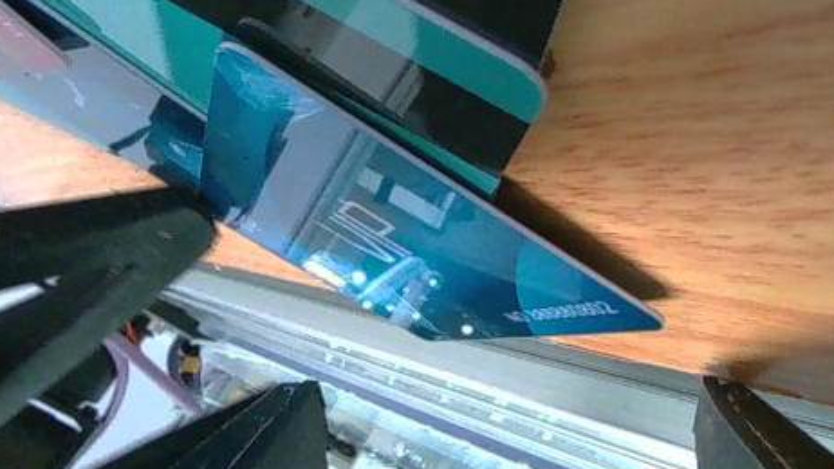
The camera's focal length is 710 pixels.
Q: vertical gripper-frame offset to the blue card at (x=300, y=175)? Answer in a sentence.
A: Shift 3.2 centimetres up to line up.
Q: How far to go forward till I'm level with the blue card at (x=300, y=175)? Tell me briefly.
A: Around 0.9 centimetres forward.
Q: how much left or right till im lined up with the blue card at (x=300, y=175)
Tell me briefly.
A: Maybe 2.7 centimetres left.
